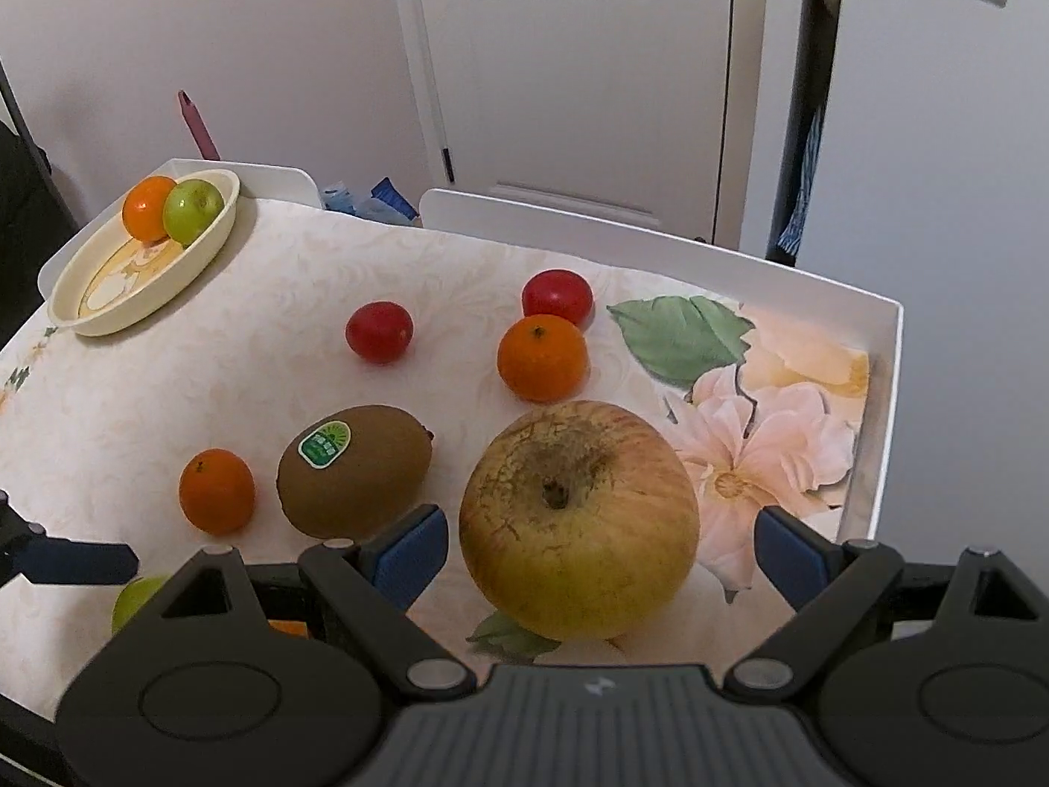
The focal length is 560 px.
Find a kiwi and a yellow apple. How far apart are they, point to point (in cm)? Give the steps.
Kiwi: at (352, 473), depth ≈ 18.2 cm
Yellow apple: at (580, 507), depth ≈ 14.3 cm
Offset across the image ≈ 8.3 cm
Depth offset = 18.2 − 14.3 = 3.9 cm
Total distance = √(offset across the image² + depth offset²) = √(8.3² + 3.9²) = 9.2 cm
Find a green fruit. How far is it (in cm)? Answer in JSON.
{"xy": [195, 201], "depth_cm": 32.5}
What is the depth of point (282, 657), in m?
0.053
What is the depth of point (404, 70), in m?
1.223
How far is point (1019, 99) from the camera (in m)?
0.185
